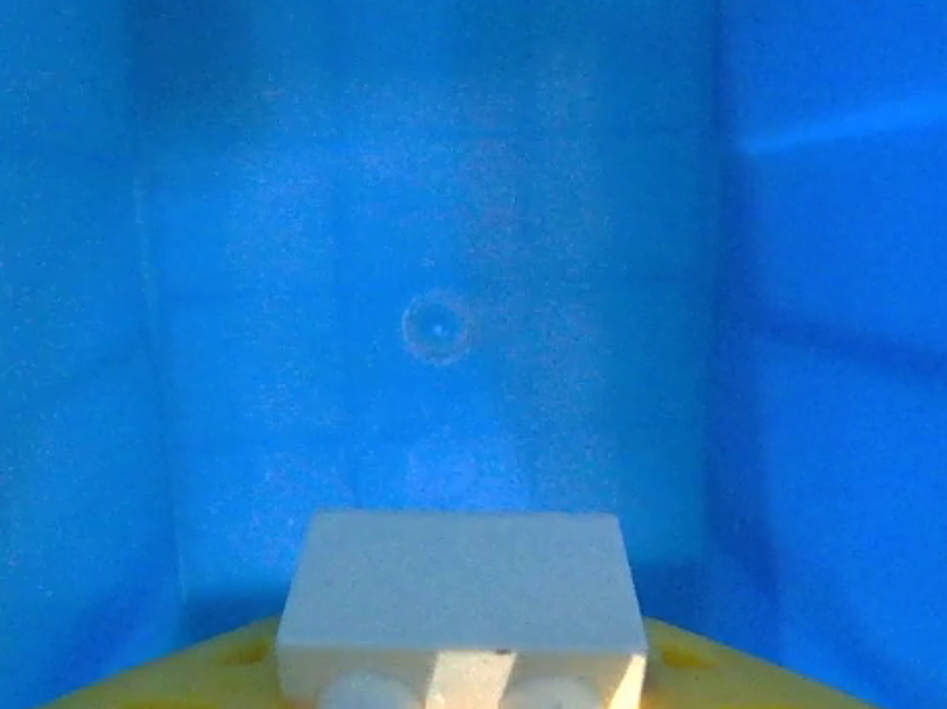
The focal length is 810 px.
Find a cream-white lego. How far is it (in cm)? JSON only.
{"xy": [462, 652], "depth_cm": 7.0}
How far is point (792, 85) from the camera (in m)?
0.142
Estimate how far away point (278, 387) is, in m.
0.182
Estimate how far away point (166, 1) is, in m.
0.165
